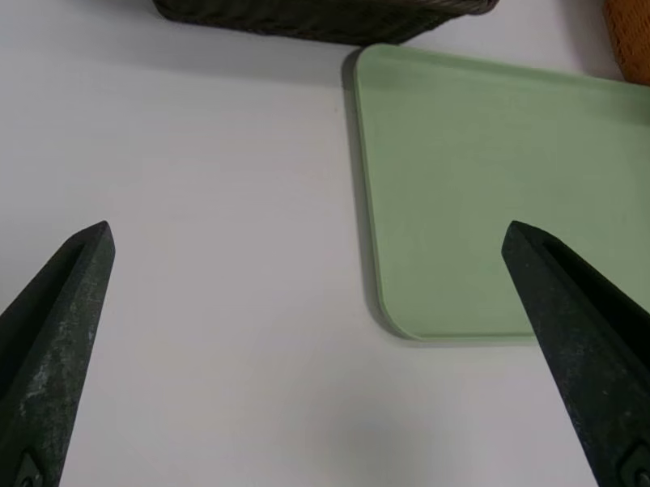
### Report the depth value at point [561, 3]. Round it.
From the viewpoint of this photo, point [561, 3] is 0.61 m away.

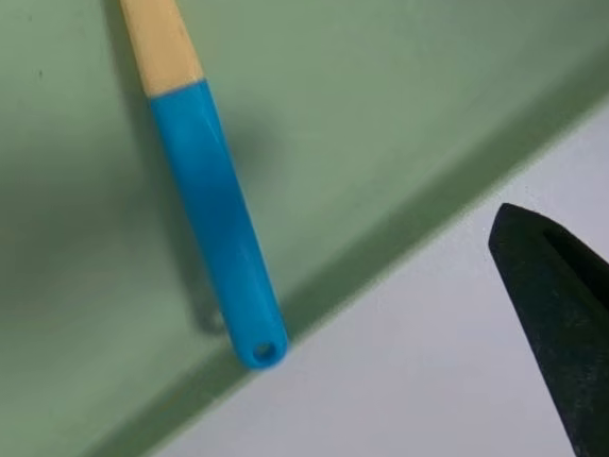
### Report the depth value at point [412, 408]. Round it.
From the viewpoint of this photo, point [412, 408] is 0.23 m away.

